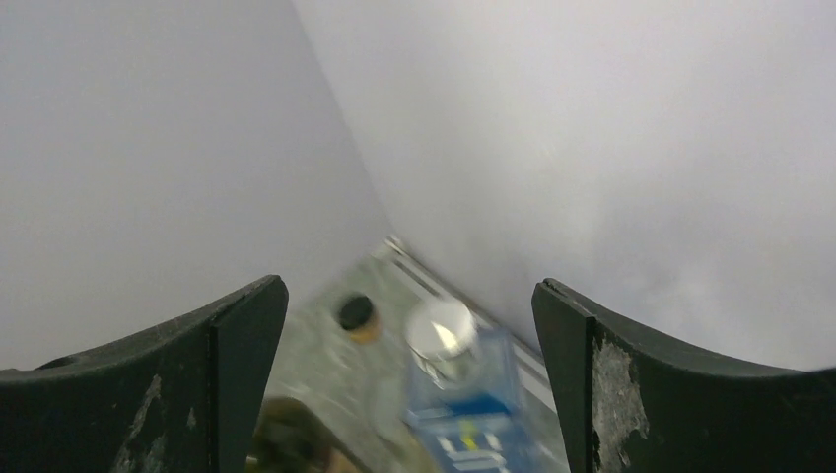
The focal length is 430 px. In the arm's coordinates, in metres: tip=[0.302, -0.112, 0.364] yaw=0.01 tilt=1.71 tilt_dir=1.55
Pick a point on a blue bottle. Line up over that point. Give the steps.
Blue bottle: pixel (462, 416)
Going straight down, the gripper lands at: (462, 413)
Gap right in the picture ~ -0.001 m
Gap up in the picture ~ -0.001 m
Picture right, in the arm's axes = (cos(yaw), sin(yaw)) = (cos(0.01), sin(0.01)) = (1.000, 0.010)
Picture up, in the arm's axes = (-sin(yaw), cos(yaw)) = (-0.010, 1.000)
Move = gap right * picture right + gap up * picture up = -0.001 * (1.000, 0.010) + (-0.001) * (-0.010, 1.000) = (-0.001, -0.001) m
Target = tip + move = (0.302, -0.112) + (-0.001, -0.001) = (0.301, -0.113) m
Distance to move = sqrt((-0.001)**2 + (-0.001)**2) = 0.001 m
Already lined up (within 0.02 m)? 0.001 < 0.02, so yes
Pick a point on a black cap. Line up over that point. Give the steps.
Black cap: pixel (355, 312)
Going straight down, the gripper lands at: (462, 413)
Gap right in the picture ~ -0.076 m
Gap up in the picture ~ 0.089 m
Picture right, in the arm's axes = (cos(yaw), sin(yaw)) = (cos(0.01), sin(0.01)) = (1.000, 0.010)
Picture up, in the arm's axes = (-sin(yaw), cos(yaw)) = (-0.010, 1.000)
Move = gap right * picture right + gap up * picture up = -0.076 * (1.000, 0.010) + 0.089 * (-0.010, 1.000) = (-0.077, 0.088) m
Target = tip + move = (0.302, -0.112) + (-0.077, 0.088) = (0.225, -0.024) m
Distance to move = sqrt((-0.077)**2 + 0.088**2) = 0.117 m
Already lined up (within 0.02 m)? 0.117 >= 0.02, so no
